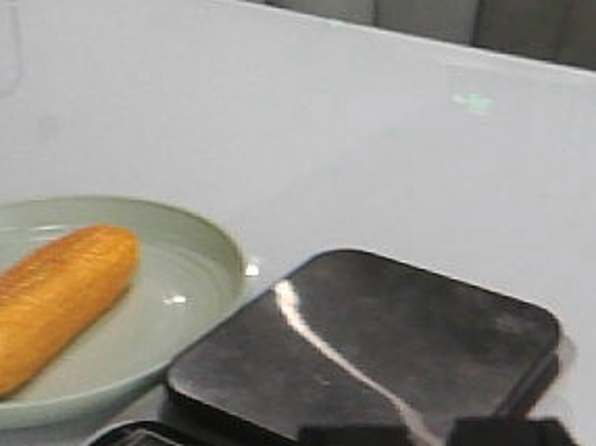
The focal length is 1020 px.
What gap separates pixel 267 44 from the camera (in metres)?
0.961

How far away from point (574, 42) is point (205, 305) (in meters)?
0.735

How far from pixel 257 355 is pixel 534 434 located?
34.7cm

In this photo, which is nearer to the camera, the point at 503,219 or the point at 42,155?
the point at 503,219

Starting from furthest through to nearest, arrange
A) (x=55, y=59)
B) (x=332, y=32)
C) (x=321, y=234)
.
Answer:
(x=332, y=32) → (x=55, y=59) → (x=321, y=234)

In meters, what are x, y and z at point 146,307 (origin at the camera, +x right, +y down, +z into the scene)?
(-0.077, 0.043, 0.540)

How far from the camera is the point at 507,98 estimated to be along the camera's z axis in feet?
2.728

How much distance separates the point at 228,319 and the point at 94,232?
0.351 feet

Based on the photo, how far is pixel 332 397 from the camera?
41.9cm

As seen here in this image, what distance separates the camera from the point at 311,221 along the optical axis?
0.642 metres

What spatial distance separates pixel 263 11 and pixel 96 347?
0.619m

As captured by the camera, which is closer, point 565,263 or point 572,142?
point 565,263

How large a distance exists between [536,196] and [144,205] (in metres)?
0.254

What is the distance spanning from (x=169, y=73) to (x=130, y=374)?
452mm

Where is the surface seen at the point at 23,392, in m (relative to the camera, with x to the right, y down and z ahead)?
(-0.121, 0.076, 0.477)

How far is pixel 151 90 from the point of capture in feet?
2.803

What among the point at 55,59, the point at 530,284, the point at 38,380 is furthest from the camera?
the point at 55,59

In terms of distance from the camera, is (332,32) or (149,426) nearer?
(149,426)

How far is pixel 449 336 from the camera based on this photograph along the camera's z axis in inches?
17.86

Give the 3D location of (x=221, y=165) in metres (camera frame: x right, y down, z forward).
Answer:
(-0.052, -0.040, 0.718)

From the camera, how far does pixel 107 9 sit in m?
1.064

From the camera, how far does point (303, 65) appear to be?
2.975 feet

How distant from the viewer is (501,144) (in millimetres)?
748
